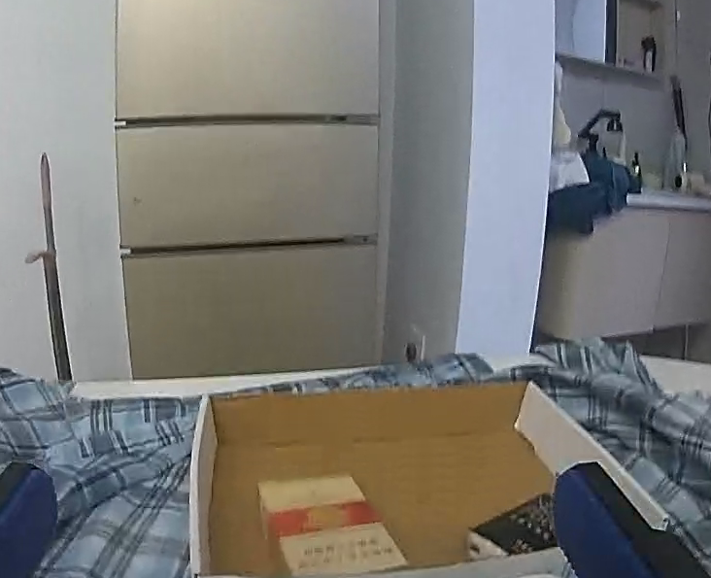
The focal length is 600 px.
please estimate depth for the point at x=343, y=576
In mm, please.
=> Somewhere near 231mm.
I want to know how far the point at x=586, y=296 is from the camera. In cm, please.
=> About 157.8cm from the camera.
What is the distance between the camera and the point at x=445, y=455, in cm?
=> About 40.8cm from the camera.
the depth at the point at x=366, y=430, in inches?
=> I'd estimate 16.5in.
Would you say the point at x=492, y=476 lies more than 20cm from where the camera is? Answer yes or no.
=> yes
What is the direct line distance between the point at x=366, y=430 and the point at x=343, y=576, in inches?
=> It comes to 7.4in.
